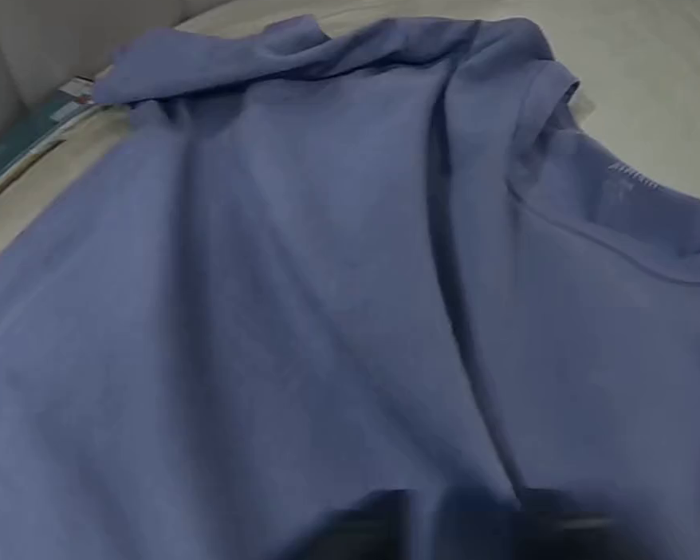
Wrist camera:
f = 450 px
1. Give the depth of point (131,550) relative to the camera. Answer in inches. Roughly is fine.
5 inches
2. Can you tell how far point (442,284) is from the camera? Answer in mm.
167 millimetres
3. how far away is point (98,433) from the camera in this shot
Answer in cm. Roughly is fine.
14 centimetres
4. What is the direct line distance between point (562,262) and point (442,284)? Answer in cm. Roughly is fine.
5 centimetres
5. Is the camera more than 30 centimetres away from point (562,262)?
no
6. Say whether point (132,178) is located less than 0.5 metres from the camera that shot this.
yes
